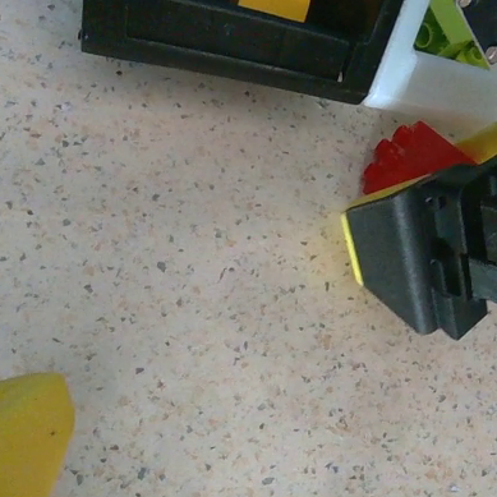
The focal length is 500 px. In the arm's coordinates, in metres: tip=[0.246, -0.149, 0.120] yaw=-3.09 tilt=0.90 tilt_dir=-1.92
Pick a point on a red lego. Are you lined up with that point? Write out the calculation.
Red lego: pixel (417, 152)
Going straight down, the gripper lands at: (186, 396)
Offset right in the picture ≈ 0.094 m
Offset up in the picture ≈ 0.109 m
Picture right, in the arm's axes = (cos(yaw), sin(yaw)) = (cos(-3.09), sin(-3.09)) = (-0.999, -0.052)
Picture up, in the arm's axes = (-sin(yaw), cos(yaw)) = (0.052, -0.999)
Move = offset right * picture right + offset up * picture up = 0.094 * (-0.999, -0.052) + 0.109 * (0.052, -0.999) = (-0.088, -0.114) m
Goal = tip + move = (0.246, -0.149) + (-0.088, -0.114) = (0.158, -0.263) m
Distance to move = sqrt((-0.088)^2 + (-0.114)^2) = 0.144 m
Lined up (within 0.02 m)? 0.144 >= 0.02, so no
